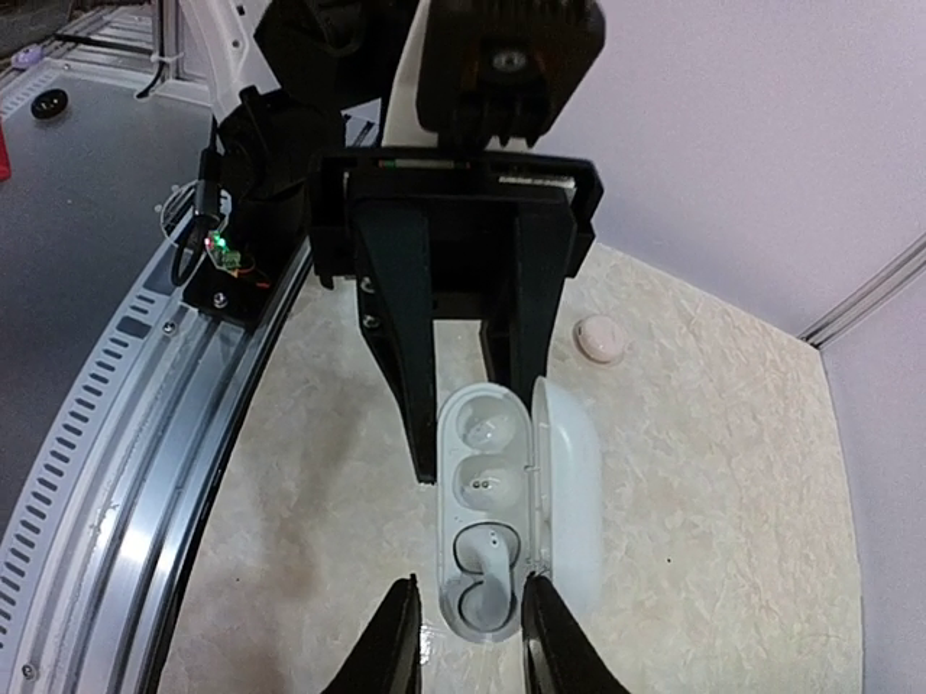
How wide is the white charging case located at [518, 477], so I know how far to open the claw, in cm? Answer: Around 3.7 cm
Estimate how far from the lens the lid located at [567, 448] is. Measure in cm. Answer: Around 10.4 cm
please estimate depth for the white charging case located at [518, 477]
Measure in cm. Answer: Around 11.3 cm
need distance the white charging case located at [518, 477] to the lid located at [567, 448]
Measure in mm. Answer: Around 16 mm
